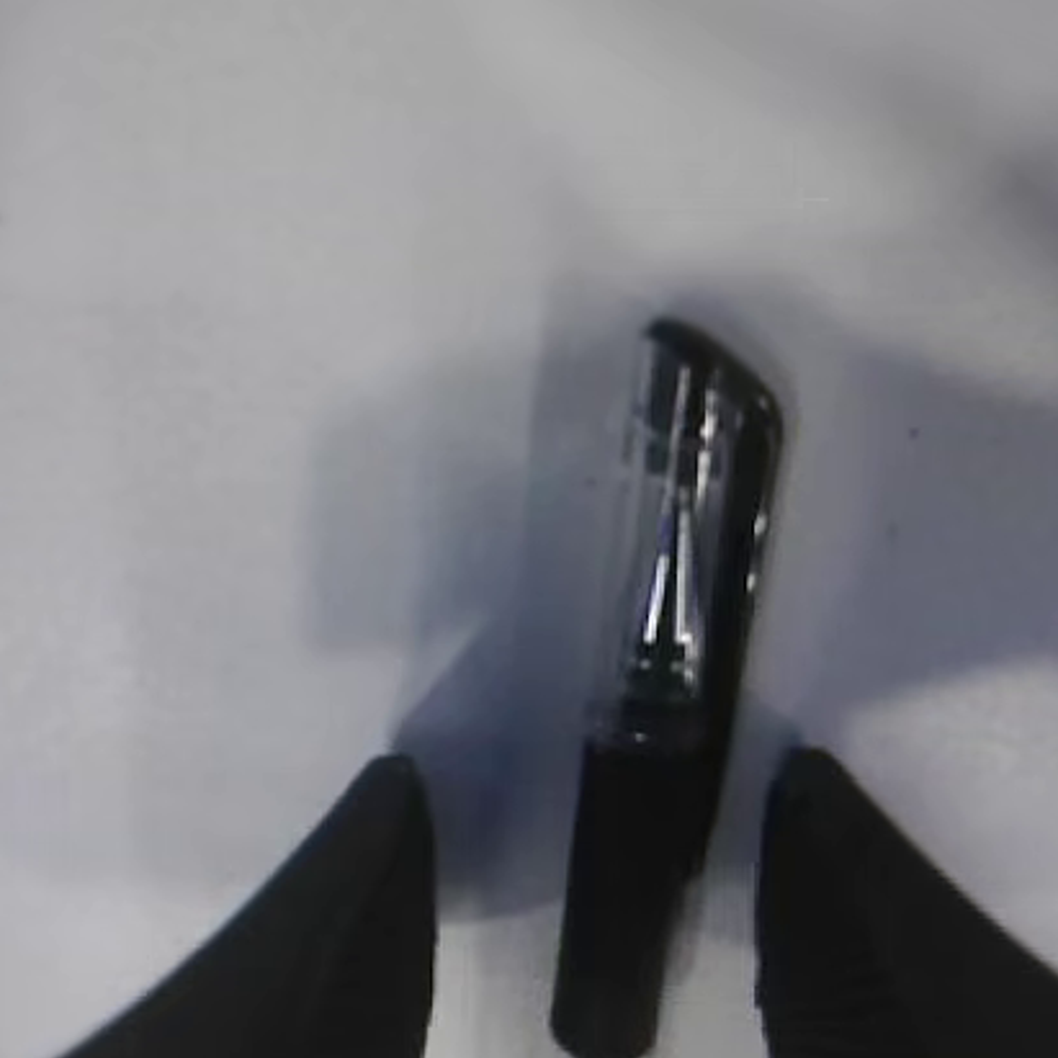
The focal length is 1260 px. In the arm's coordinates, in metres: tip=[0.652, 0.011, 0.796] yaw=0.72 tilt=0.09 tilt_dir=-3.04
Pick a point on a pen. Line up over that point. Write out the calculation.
Pen: at (673, 655)
Spot straight below the gripper: (587, 790)
Error right in the image ~ 0.007 m
Error up in the image ~ 0.017 m
Image right, in the arm's axes = (cos(yaw), sin(yaw)) = (cos(0.72), sin(0.72)) = (0.752, 0.659)
Image up, in the arm's axes = (-sin(yaw), cos(yaw)) = (-0.659, 0.752)
Move = error right * image right + error up * image up = 0.007 * (0.752, 0.659) + 0.017 * (-0.659, 0.752) = (-0.006, 0.017) m
Goal = tip + move = (0.652, 0.011) + (-0.006, 0.017) = (0.646, 0.028) m
Distance to move = sqrt((-0.006)**2 + 0.017**2) = 0.018 m
Lined up already (within 0.02 m)? 0.018 < 0.02, so yes
